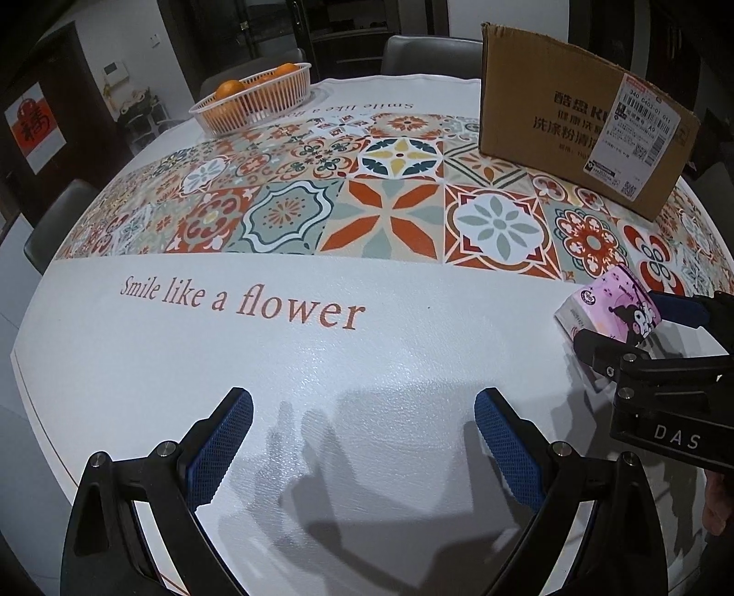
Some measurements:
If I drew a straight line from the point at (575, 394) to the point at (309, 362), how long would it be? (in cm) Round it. About 16cm.
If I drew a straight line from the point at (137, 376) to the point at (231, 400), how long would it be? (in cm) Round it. About 15cm.
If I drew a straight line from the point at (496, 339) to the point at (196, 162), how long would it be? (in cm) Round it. About 49cm.
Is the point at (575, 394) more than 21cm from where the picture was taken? No.
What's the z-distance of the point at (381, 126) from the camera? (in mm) About 309mm.
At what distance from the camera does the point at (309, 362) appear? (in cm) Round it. About 16cm.
